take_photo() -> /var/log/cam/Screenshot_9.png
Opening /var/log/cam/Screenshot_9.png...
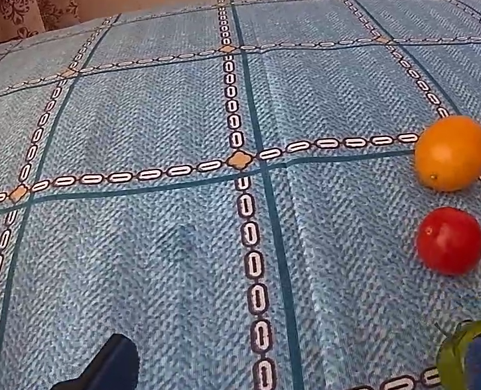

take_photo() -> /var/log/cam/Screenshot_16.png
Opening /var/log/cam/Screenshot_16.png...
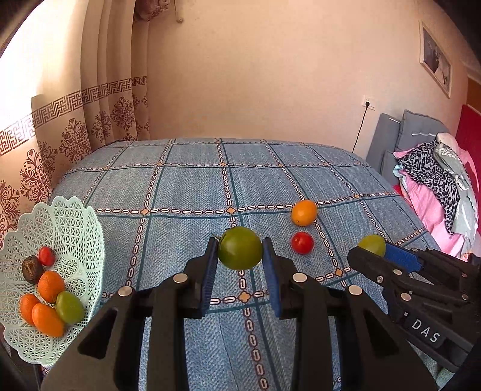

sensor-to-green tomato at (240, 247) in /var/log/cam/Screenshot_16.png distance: 11cm
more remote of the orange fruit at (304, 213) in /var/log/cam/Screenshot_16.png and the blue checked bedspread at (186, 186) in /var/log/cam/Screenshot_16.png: the blue checked bedspread
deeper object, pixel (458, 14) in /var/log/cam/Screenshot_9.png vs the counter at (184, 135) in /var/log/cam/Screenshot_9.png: pixel (458, 14) in /var/log/cam/Screenshot_9.png
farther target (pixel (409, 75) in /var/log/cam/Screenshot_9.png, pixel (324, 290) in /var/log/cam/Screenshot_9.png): pixel (409, 75) in /var/log/cam/Screenshot_9.png
